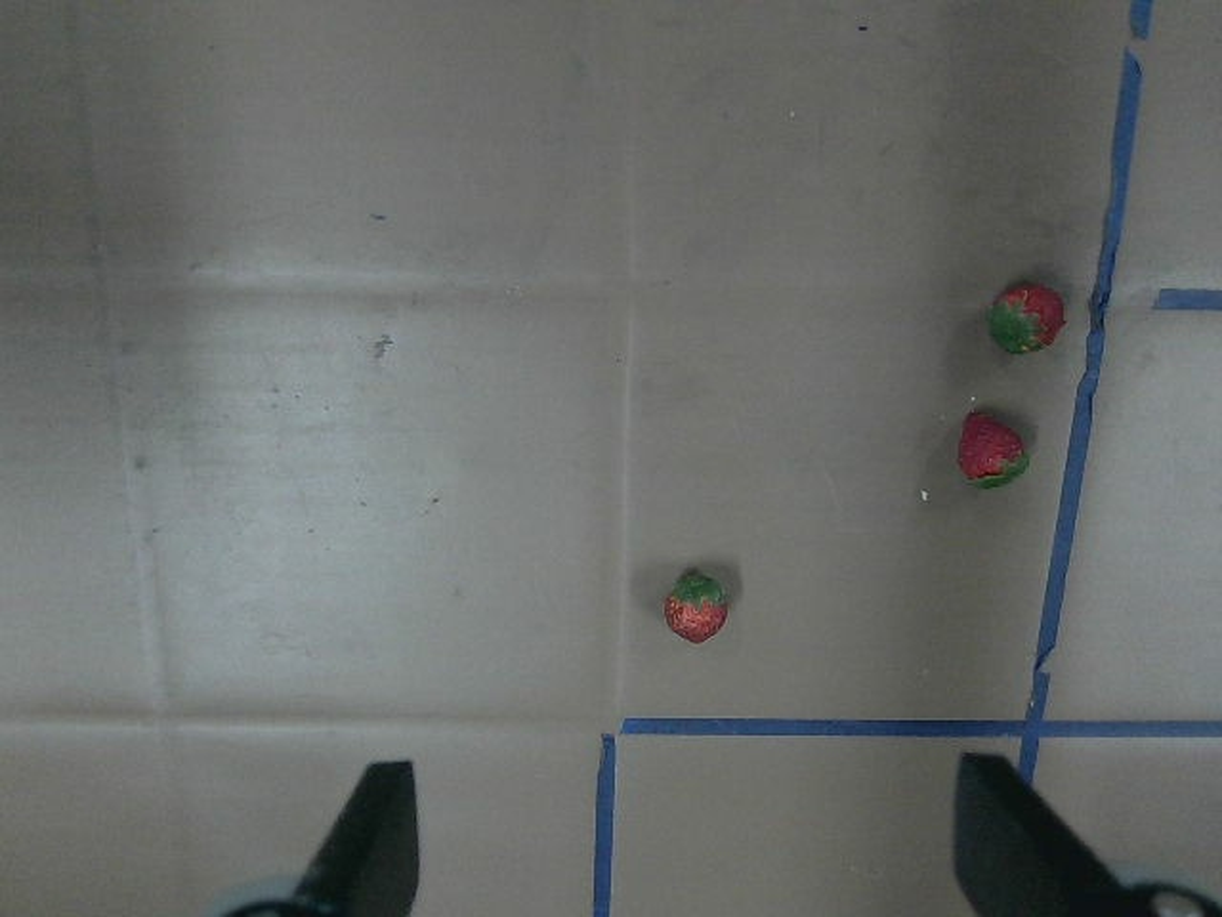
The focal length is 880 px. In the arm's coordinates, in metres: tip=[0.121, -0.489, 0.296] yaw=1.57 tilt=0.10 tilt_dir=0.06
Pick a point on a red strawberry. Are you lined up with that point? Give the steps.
Red strawberry: at (990, 453)
Where the gripper would land: (637, 461)
Gap right in the picture ≈ 0.170 m
Gap up in the picture ≈ 0.007 m
Picture right, in the arm's axes = (cos(yaw), sin(yaw)) = (cos(1.57), sin(1.57)) = (0.001, 1.000)
Picture up, in the arm's axes = (-sin(yaw), cos(yaw)) = (-1.000, 0.001)
Move = gap right · picture right + gap up · picture up = 0.170 · (0.001, 1.000) + 0.007 · (-1.000, 0.001) = (-0.007, 0.170) m
New position = tip + move = (0.121, -0.489) + (-0.007, 0.170) = (0.114, -0.319) m
Distance to move = √((-0.007)² + 0.170²) = 0.170 m
Lined up (within 0.02 m)? 0.170 ≥ 0.02, so no
